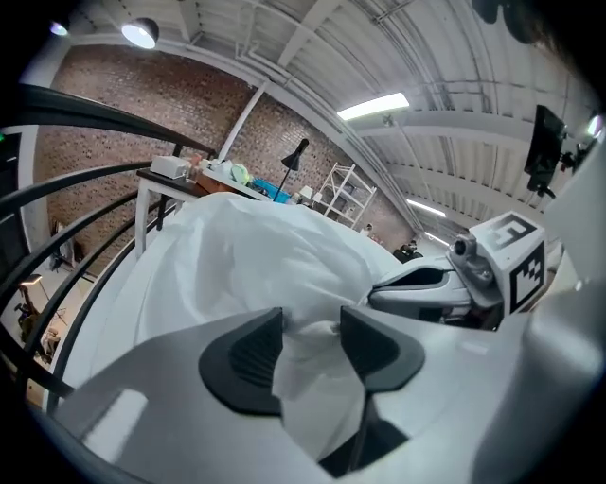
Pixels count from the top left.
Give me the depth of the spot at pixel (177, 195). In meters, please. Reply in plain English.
The camera is separated from the spot at pixel (177, 195) by 0.527 m.
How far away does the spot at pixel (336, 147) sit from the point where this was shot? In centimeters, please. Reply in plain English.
Along the camera's viewing axis, the spot at pixel (336, 147) is 292.1 cm out.
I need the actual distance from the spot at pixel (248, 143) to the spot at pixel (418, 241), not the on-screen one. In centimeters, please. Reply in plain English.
Measured point to point, the spot at pixel (248, 143) and the spot at pixel (418, 241) are 703.5 cm apart.
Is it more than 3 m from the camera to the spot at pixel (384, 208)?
Yes.
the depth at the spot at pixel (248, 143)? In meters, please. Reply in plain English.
In camera coordinates, the spot at pixel (248, 143) has a depth of 2.222 m.
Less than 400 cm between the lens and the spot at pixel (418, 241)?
No.
